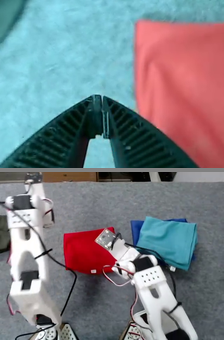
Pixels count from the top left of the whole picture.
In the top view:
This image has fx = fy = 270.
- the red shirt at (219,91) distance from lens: 0.253 meters.
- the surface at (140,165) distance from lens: 0.089 meters.
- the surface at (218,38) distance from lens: 0.244 meters.
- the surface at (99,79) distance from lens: 0.257 meters.
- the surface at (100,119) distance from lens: 0.126 meters.
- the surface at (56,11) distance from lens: 0.244 meters.
